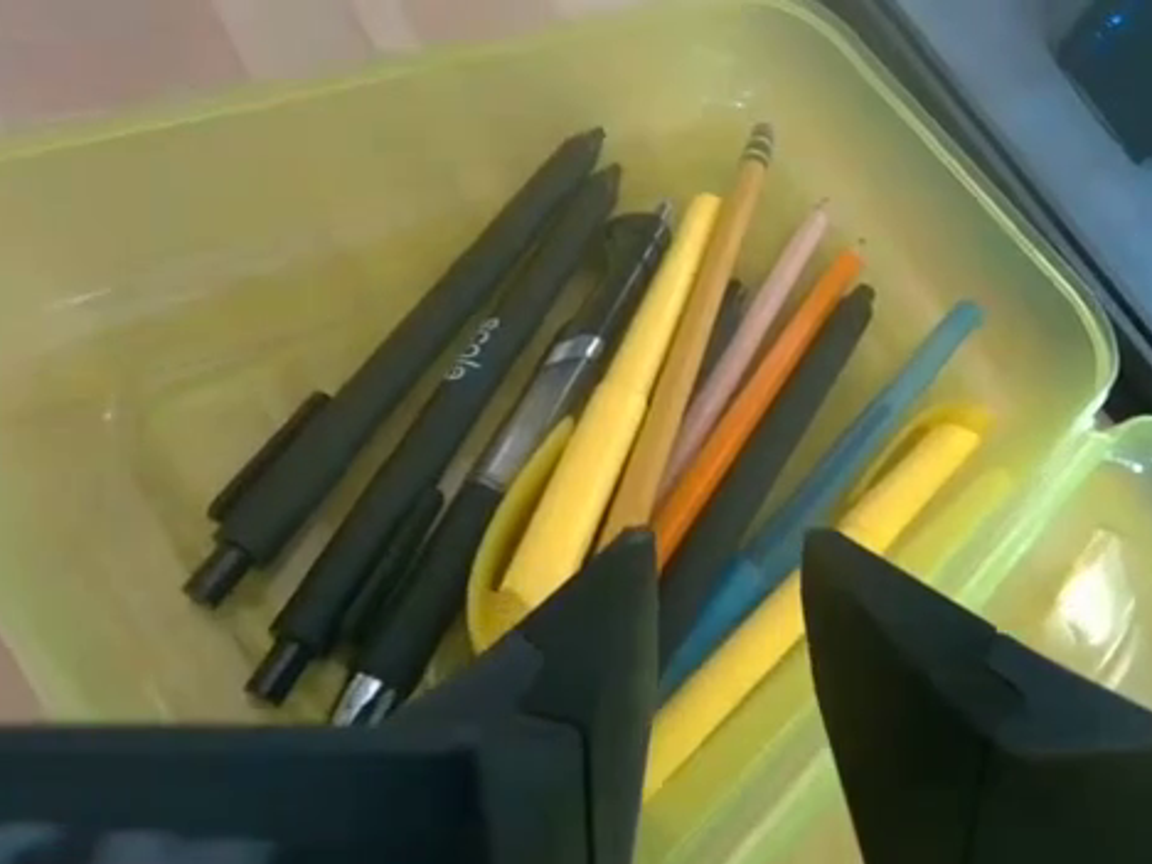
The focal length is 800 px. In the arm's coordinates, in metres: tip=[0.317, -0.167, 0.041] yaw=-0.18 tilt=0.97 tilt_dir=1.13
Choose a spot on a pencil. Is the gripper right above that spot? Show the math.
Pencil: pixel (631, 505)
Where the gripper would land: (620, 674)
Offset right in the picture ≈ -0.004 m
Offset up in the picture ≈ 0.027 m
Picture right, in the arm's axes = (cos(yaw), sin(yaw)) = (cos(-0.18), sin(-0.18)) = (0.984, -0.179)
Picture up, in the arm's axes = (-sin(yaw), cos(yaw)) = (0.179, 0.984)
Move = offset right · picture right + offset up · picture up = -0.004 · (0.984, -0.179) + 0.027 · (0.179, 0.984) = (0.001, 0.027) m
New position = tip + move = (0.317, -0.167) + (0.001, 0.027) = (0.318, -0.140) m
Distance to move = √(0.001² + 0.027²) = 0.027 m
Lined up (within 0.02 m)? 0.027 ≥ 0.02, so no
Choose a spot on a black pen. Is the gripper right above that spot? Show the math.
Black pen: pixel (402, 641)
Where the gripper would land: (620, 674)
Offset right in the picture ≈ -0.039 m
Offset up in the picture ≈ -0.001 m
Picture right, in the arm's axes = (cos(yaw), sin(yaw)) = (cos(-0.18), sin(-0.18)) = (0.984, -0.179)
Picture up, in the arm's axes = (-sin(yaw), cos(yaw)) = (0.179, 0.984)
Move = offset right · picture right + offset up · picture up = -0.039 · (0.984, -0.179) + (-0.001) · (0.179, 0.984) = (-0.039, 0.006) m
New position = tip + move = (0.317, -0.167) + (-0.039, 0.006) = (0.278, -0.161) m
Distance to move = √((-0.039)² + 0.006²) = 0.039 m
Lined up (within 0.02 m)? 0.039 ≥ 0.02, so no
